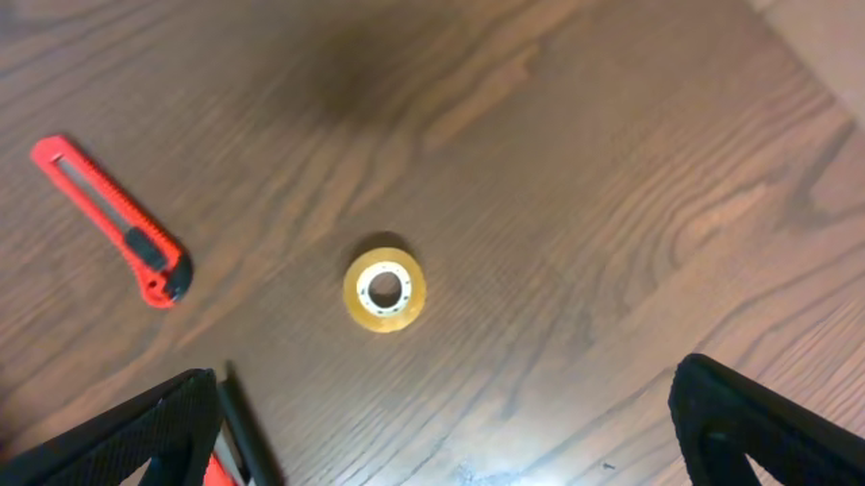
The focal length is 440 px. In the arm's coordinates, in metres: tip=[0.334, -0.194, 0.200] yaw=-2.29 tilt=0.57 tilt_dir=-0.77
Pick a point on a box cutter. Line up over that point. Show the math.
Box cutter: at (157, 258)
Going straight down, the gripper lands at: (419, 334)
Error right in the image ≈ -0.179 m
Error up in the image ≈ 0.049 m
Image right, in the arm's axes = (cos(yaw), sin(yaw)) = (cos(-2.29), sin(-2.29)) = (-0.659, -0.752)
Image up, in the arm's axes = (-sin(yaw), cos(yaw)) = (0.752, -0.659)
Move = error right × image right + error up × image up = -0.179 × (-0.659, -0.752) + 0.049 × (0.752, -0.659) = (0.155, 0.102) m
Goal = tip + move = (0.334, -0.194) + (0.155, 0.102) = (0.489, -0.092) m
Length of the move = √(0.155² + 0.102²) = 0.186 m
Lined up already (within 0.02 m)? 0.186 ≥ 0.02, so no
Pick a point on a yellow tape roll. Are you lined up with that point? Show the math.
Yellow tape roll: at (385, 261)
Going straight down, the gripper lands at: (419, 334)
Error right in the image ≈ -0.023 m
Error up in the image ≈ 0.049 m
Image right, in the arm's axes = (cos(yaw), sin(yaw)) = (cos(-2.29), sin(-2.29)) = (-0.659, -0.752)
Image up, in the arm's axes = (-sin(yaw), cos(yaw)) = (0.752, -0.659)
Move = error right × image right + error up × image up = -0.023 × (-0.659, -0.752) + 0.049 × (0.752, -0.659) = (0.052, -0.015) m
Goal = tip + move = (0.334, -0.194) + (0.052, -0.015) = (0.386, -0.209) m
Length of the move = √(0.052² + (-0.015)²) = 0.054 m
Lined up (within 0.02 m)? 0.054 ≥ 0.02, so no
